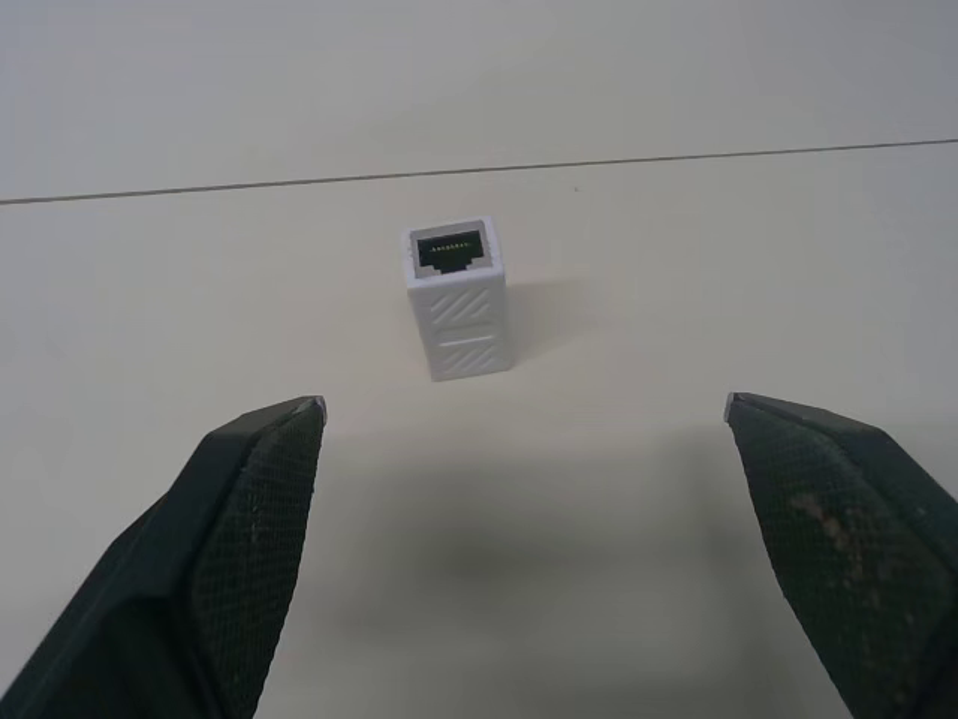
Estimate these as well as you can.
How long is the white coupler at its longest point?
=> 3.7 centimeters
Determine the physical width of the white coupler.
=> 2.0 centimeters
